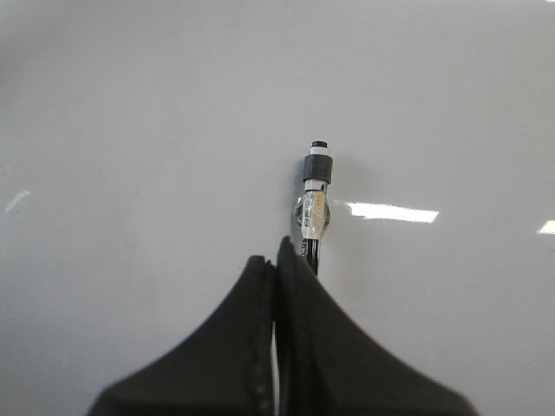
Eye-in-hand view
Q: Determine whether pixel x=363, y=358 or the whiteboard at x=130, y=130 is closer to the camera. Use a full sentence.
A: Depth-wise, of pixel x=363, y=358 and the whiteboard at x=130, y=130, the nearer is pixel x=363, y=358.
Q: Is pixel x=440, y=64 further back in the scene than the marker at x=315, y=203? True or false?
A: true
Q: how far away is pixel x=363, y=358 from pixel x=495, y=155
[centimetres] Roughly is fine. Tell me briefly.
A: The distance of pixel x=495, y=155 from pixel x=363, y=358 is about 37 cm.
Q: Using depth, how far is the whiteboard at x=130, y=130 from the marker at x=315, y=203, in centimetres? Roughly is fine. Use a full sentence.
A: The distance from the whiteboard at x=130, y=130 to the marker at x=315, y=203 is 17 cm.
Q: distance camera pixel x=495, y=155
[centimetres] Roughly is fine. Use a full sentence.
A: The distance between the camera and pixel x=495, y=155 comes out to 38 cm.
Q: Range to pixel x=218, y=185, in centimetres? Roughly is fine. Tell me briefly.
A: The range from the camera to pixel x=218, y=185 is 37 cm.
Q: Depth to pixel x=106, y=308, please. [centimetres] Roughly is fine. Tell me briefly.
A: The range from the camera to pixel x=106, y=308 is 35 cm.
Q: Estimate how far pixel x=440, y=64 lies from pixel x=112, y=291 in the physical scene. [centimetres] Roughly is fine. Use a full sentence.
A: Measured in 3D, the distance from pixel x=112, y=291 to pixel x=440, y=64 is 35 cm.
